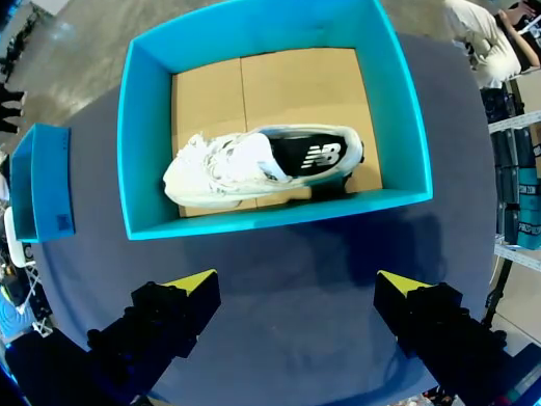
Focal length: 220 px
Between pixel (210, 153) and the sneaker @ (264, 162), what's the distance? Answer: 0.091 meters
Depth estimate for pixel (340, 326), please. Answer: 0.359 meters
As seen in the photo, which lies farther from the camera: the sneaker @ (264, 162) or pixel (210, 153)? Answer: pixel (210, 153)
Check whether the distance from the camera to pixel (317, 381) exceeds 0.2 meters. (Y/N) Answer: Y
